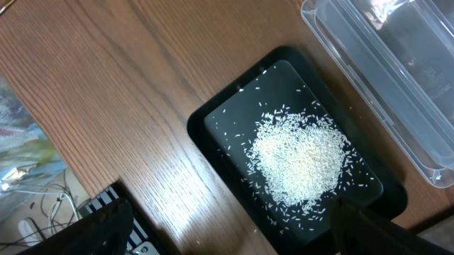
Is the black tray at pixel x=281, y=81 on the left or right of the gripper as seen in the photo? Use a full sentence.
To bring the tool in line with the black tray at pixel x=281, y=81, nudge it right.
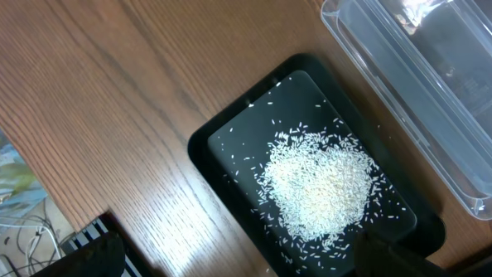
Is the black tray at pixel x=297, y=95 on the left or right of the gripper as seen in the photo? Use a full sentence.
To bring the tool in line with the black tray at pixel x=297, y=95, nudge it right.
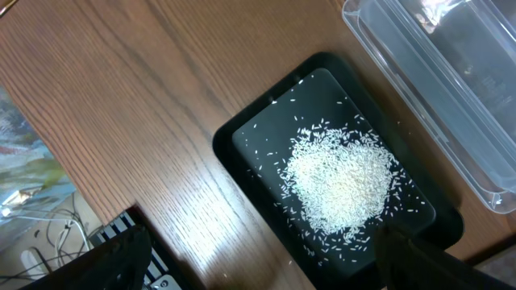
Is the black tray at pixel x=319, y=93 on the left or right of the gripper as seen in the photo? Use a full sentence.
To bring the tool in line with the black tray at pixel x=319, y=93, nudge it right.
